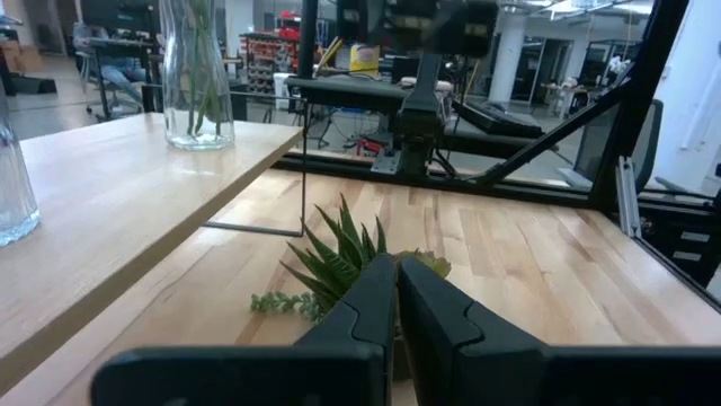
[request] Please determine whether point (623, 321) is closer to the camera than point (430, 63).
[reply] Yes.
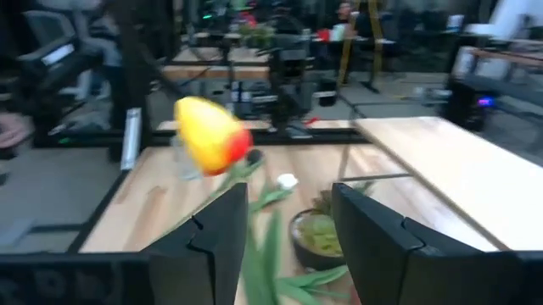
[request] Please determine whether point (345, 280) is closer to the camera than point (372, 241).
[reply] No.
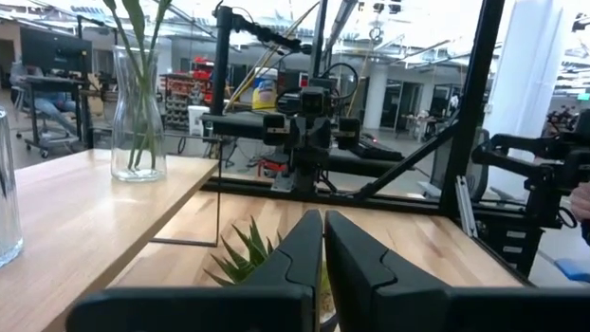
[request] Please determine whether point (380, 112) is closer to the camera than point (474, 247).
[reply] No.
